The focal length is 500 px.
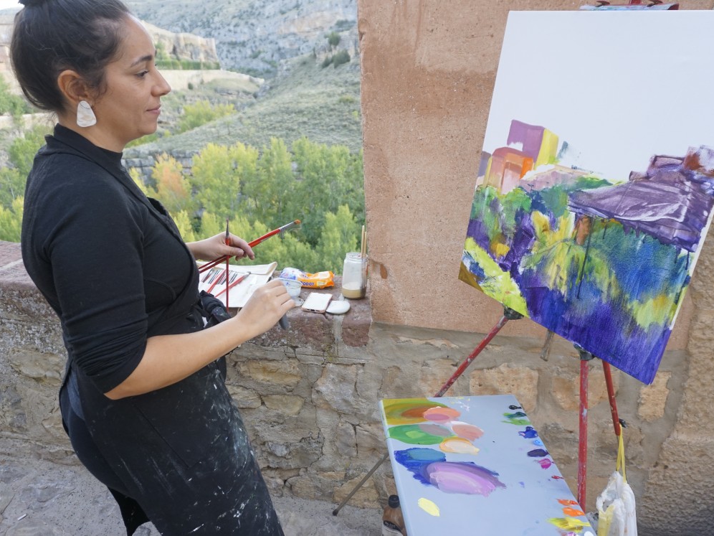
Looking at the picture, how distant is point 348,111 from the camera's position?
11.7 metres

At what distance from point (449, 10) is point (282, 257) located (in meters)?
3.23

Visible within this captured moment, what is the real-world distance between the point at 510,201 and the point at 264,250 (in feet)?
11.6

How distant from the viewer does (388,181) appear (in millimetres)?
1591

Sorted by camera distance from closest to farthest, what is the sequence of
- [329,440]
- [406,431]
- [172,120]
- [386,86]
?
[406,431], [386,86], [329,440], [172,120]

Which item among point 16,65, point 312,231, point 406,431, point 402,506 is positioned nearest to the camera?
point 16,65

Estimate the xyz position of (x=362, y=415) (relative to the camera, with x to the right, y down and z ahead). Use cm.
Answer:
(2, 56, 189)

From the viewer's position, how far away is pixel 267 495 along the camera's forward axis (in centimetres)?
125

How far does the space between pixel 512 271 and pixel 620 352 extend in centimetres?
32

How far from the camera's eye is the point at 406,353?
5.83 ft

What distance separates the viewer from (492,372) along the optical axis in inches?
68.0

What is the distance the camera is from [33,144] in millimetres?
12373

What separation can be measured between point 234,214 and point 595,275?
5.03 m

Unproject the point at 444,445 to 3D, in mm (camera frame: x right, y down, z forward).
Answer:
(213, 429, 1196)

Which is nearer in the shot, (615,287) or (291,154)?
(615,287)

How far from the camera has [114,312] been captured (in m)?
0.81

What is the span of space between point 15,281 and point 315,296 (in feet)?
3.72

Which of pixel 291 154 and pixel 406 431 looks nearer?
pixel 406 431

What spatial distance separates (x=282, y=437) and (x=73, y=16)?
160 centimetres

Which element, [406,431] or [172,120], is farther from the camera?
[172,120]

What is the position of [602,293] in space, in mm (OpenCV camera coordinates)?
(515, 53, 1031)

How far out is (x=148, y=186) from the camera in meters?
8.89

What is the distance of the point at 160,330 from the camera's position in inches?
39.7
